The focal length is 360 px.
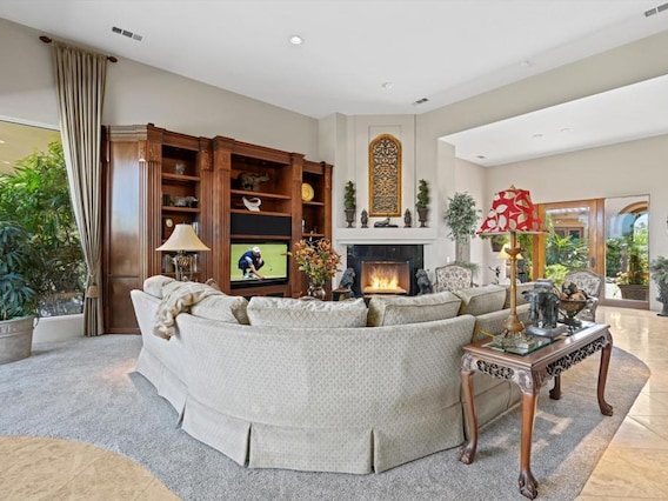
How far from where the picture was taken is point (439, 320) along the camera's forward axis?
208cm

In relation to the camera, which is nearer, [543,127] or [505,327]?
[505,327]

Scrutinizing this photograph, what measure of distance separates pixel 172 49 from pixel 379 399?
5.01 meters

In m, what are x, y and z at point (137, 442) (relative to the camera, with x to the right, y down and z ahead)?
(-1.19, 1.16, 2.18)

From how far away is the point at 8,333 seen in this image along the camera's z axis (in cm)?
359

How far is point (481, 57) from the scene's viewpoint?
4.82 m

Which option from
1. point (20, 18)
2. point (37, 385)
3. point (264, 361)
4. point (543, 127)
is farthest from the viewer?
point (543, 127)

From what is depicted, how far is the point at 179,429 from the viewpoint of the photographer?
2.31 metres

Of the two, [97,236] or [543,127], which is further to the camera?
[543,127]

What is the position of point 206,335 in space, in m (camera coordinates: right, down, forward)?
(-0.72, 0.48, 2.03)

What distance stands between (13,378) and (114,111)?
11.3 feet

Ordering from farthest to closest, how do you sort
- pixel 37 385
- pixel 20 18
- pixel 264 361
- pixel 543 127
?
pixel 543 127
pixel 20 18
pixel 37 385
pixel 264 361

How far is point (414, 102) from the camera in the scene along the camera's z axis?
6.31 m

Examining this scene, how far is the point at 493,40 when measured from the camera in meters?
4.42

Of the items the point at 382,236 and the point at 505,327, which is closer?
the point at 505,327

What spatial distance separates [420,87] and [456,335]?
488cm

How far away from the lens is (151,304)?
2773mm

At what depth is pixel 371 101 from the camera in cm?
628

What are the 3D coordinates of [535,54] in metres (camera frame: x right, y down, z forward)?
(2.69, -2.62, 4.75)

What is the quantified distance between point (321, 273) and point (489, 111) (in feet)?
13.4

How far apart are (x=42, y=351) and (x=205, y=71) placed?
164 inches

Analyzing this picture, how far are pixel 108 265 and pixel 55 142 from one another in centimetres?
166

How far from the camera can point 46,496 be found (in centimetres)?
178
